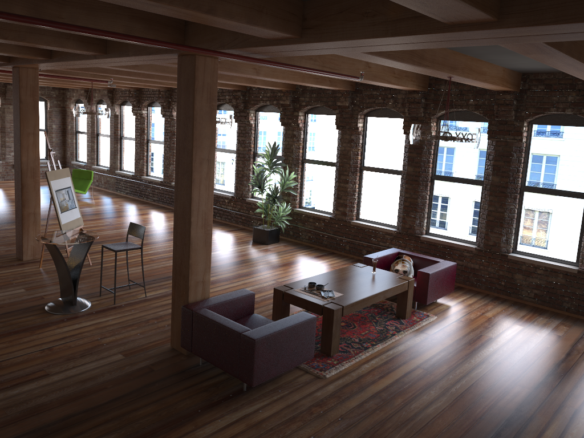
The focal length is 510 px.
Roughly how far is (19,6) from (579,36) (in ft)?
12.3

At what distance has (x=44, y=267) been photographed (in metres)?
7.97

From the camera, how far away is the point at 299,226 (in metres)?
10.5

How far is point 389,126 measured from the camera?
9169 millimetres

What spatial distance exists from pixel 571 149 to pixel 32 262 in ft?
27.7

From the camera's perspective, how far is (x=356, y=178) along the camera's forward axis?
377 inches

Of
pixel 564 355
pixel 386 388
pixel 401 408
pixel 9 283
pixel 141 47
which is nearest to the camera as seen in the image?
pixel 401 408

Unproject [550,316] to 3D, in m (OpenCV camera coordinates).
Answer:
(3.65, 1.70, 7.12)

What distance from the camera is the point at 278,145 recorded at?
10002 millimetres

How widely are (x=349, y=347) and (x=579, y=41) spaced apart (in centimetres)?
377

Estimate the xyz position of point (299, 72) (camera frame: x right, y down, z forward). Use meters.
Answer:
(0.11, -1.98, 8.14)

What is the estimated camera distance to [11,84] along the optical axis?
52.8 ft

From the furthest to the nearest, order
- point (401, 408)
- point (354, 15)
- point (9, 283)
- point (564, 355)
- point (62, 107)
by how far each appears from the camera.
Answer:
point (62, 107)
point (9, 283)
point (564, 355)
point (401, 408)
point (354, 15)

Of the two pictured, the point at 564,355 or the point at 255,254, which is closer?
the point at 564,355

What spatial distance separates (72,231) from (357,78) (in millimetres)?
4104

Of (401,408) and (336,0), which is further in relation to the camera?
(401,408)

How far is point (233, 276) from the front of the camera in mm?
8072

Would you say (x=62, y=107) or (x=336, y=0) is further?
(x=62, y=107)

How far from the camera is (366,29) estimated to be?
342 centimetres

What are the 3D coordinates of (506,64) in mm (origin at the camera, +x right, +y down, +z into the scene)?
(2764, -1693, 6503)

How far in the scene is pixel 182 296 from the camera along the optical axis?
5.28 meters

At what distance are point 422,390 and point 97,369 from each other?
3172 mm

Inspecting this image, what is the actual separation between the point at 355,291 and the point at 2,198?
1140 cm
